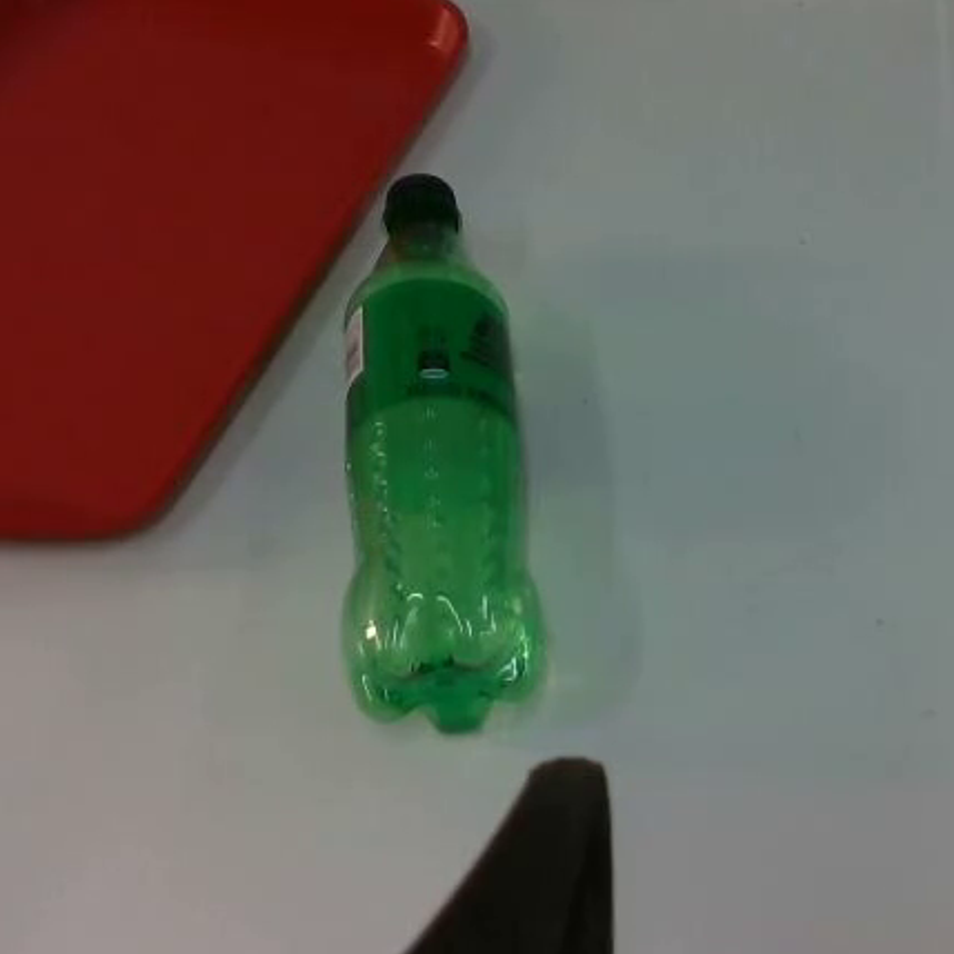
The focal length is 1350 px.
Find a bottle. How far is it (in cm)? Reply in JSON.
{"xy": [441, 623], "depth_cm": 41.9}
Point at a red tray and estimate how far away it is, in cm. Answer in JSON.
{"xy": [190, 101], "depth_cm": 65.7}
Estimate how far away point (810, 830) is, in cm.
41.2
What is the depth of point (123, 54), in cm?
68.3
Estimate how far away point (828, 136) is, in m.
0.634
